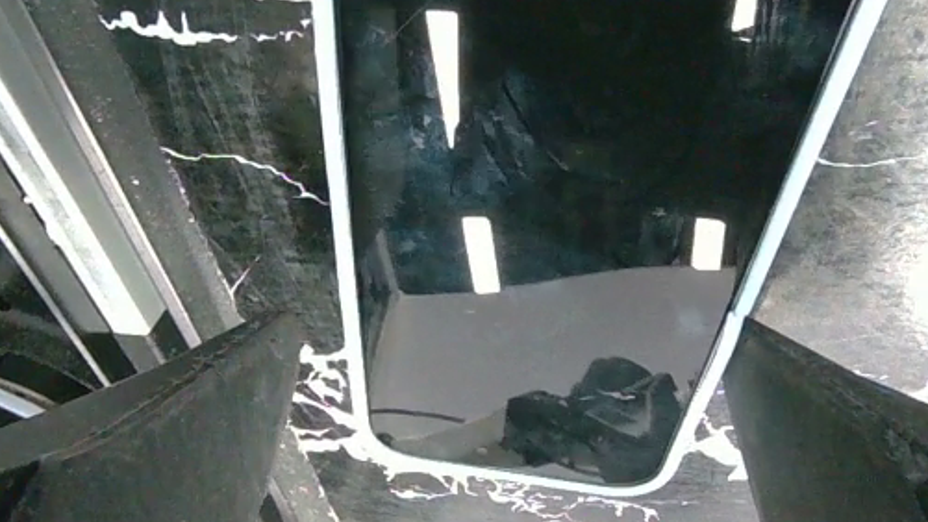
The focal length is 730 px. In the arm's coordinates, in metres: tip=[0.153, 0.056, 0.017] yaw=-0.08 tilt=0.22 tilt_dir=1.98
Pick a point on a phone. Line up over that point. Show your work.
Phone: at (599, 6)
Going straight down, the gripper lands at: (510, 324)
Error right in the image ≈ 0.013 m
Error up in the image ≈ 0.067 m
Image right, in the arm's axes = (cos(yaw), sin(yaw)) = (cos(-0.08), sin(-0.08)) = (0.997, -0.080)
Image up, in the arm's axes = (-sin(yaw), cos(yaw)) = (0.080, 0.997)
Move = error right * image right + error up * image up = 0.013 * (0.997, -0.080) + 0.067 * (0.080, 0.997) = (0.018, 0.066) m
New position = tip + move = (0.153, 0.056) + (0.018, 0.066) = (0.171, 0.122) m
Distance to move = sqrt(0.018^2 + 0.066^2) = 0.068 m
Lined up already (within 0.02 m)? 0.068 >= 0.02, so no
